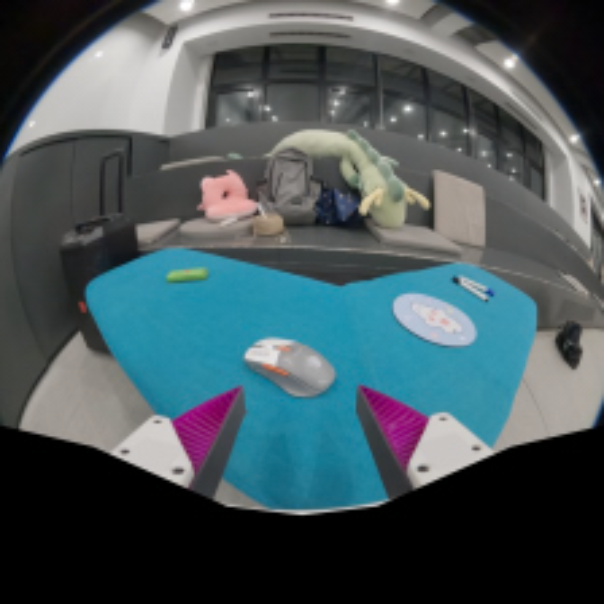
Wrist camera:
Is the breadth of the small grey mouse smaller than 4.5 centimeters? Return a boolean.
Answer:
False
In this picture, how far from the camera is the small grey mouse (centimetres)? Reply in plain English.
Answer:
Along the camera's viewing axis, the small grey mouse is 28.6 centimeters out.
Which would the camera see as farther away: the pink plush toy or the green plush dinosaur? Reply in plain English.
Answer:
For the pink plush toy versus the green plush dinosaur, the deeper object is the pink plush toy.
